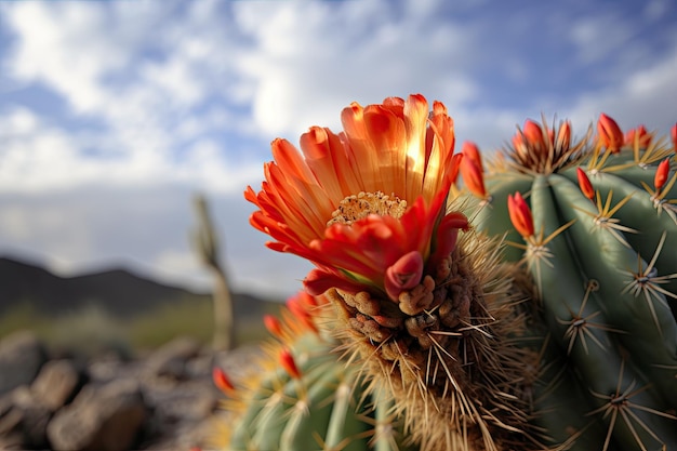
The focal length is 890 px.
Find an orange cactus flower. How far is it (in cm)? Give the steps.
Pixel: (361, 193)
Opposite edges: (275, 249), (452, 130)
Size in pixels = sqrt((452 - 275)^2 + (249 - 130)^2) = 213 px
Physical size ≈ 7.1 cm
Depth = focal length * physical size / size in pixels = 890 * 7.1 / 213 = 29.7 cm
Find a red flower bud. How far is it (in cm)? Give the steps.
Pixel: (403, 274)
Opposite edges: (388, 295), (420, 253)
Size in pixels = sqrt((420 - 388)^2 + (295 - 253)^2) = 53 px
Physical size ≈ 1.6 cm
Depth = focal length * physical size / size in pixels = 890 * 1.6 / 53 = 26.9 cm
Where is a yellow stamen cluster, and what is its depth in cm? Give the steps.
Pixel: (367, 207)
Opposite edges: (332, 213), (406, 201)
Size in pixels = sqrt((406 - 332)^2 + (213 - 201)^2) = 75 px
Physical size ≈ 2.5 cm
Depth = focal length * physical size / size in pixels = 890 * 2.5 / 75 = 29.7 cm
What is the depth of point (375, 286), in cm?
28.6
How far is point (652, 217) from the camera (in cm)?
38.0
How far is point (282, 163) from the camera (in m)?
0.297
